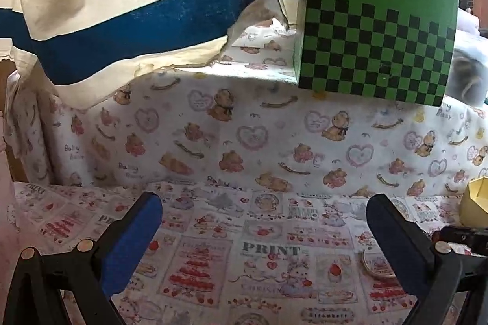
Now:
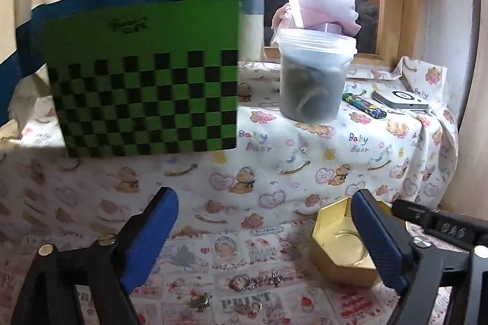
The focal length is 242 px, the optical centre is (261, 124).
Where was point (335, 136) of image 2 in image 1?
[486, 117]
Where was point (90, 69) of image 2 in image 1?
[358, 8]
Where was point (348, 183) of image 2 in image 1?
[482, 166]
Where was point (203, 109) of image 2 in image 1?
[431, 68]
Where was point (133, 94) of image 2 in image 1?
[389, 41]
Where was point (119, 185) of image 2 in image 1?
[327, 130]
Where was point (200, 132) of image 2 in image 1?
[424, 86]
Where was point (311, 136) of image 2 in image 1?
[473, 113]
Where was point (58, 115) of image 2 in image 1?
[306, 40]
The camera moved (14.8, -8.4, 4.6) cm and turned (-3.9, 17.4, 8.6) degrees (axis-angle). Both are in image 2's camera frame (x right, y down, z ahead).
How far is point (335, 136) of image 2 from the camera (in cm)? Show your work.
Same point in image 1: (486, 117)
Lens distortion: too large to triangulate
Estimated depth ~ 27.1 cm
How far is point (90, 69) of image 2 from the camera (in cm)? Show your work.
Same point in image 1: (358, 8)
Lens distortion: too large to triangulate
Estimated depth ~ 15.4 cm
